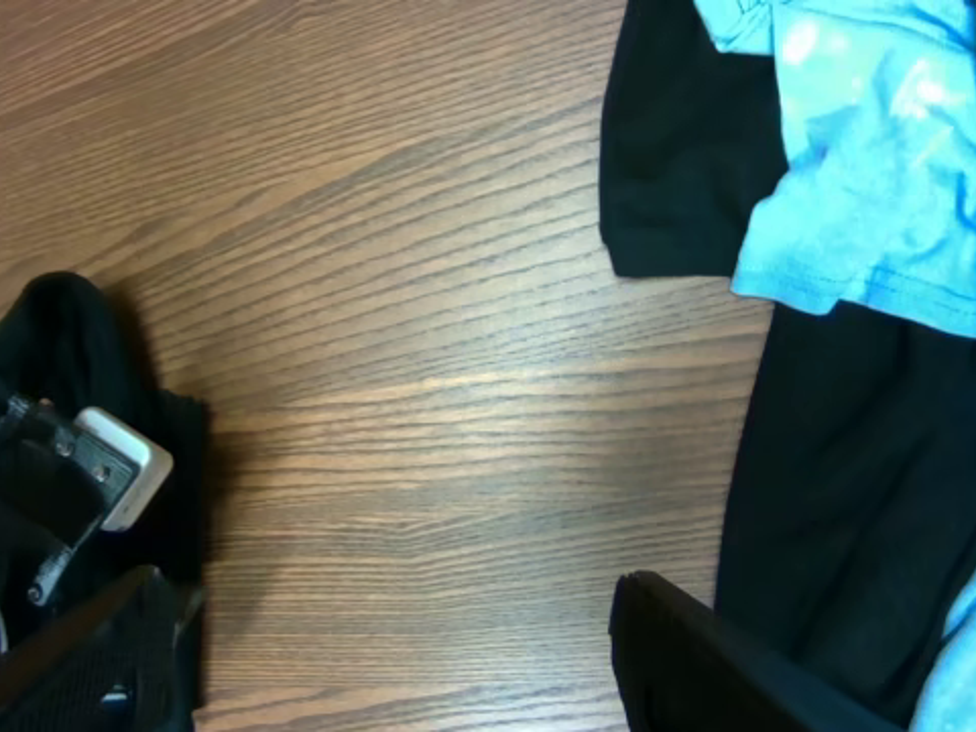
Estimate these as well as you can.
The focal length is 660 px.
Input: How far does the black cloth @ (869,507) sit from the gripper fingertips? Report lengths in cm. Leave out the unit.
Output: 27.3
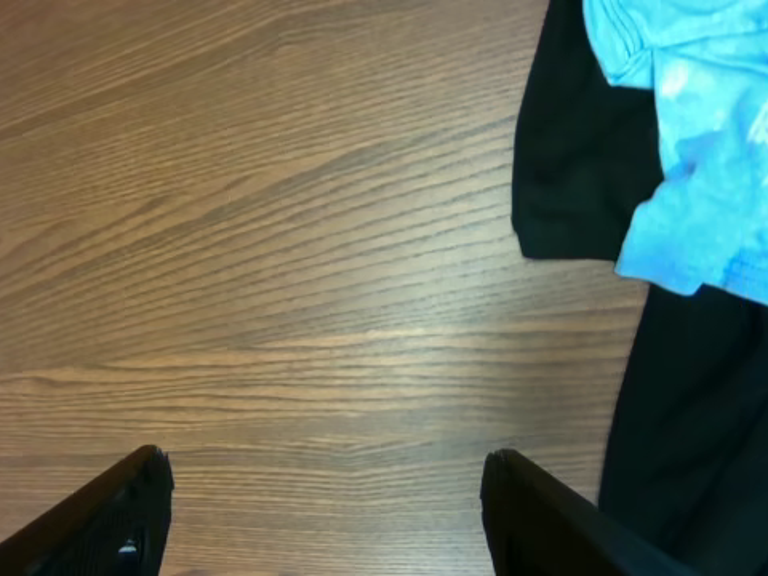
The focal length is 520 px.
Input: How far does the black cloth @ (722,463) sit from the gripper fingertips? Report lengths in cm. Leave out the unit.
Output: 27.9
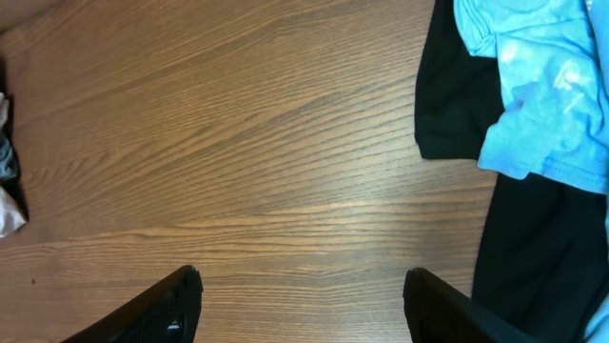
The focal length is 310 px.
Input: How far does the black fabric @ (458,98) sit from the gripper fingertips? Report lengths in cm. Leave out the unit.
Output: 26.1
